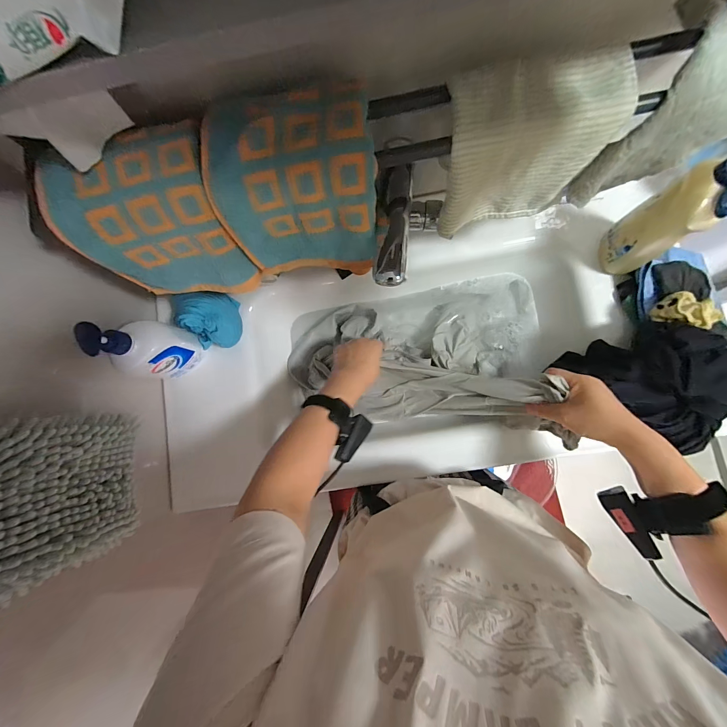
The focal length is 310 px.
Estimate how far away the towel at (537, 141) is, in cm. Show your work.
Edges: (449, 93), (638, 93)
True size ~ 21.1 cm
Size in the image = 638 - 449 = 189 px
Depth = focal length * true size / size in the image = 310 * 21.1 / 189 = 34.6 cm
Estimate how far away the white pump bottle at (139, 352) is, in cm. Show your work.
Edges: (80, 349), (204, 349)
True size ~ 18.2 cm
Size in the image = 204 - 80 = 124 px
Depth = focal length * true size / size in the image = 310 * 18.2 / 124 = 45.5 cm
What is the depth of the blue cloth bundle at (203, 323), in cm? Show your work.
Edges: (172, 321), (242, 321)
True size ~ 12.1 cm
Size in the image = 242 - 172 = 70 px
Depth = focal length * true size / size in the image = 310 * 12.1 / 70 = 53.6 cm
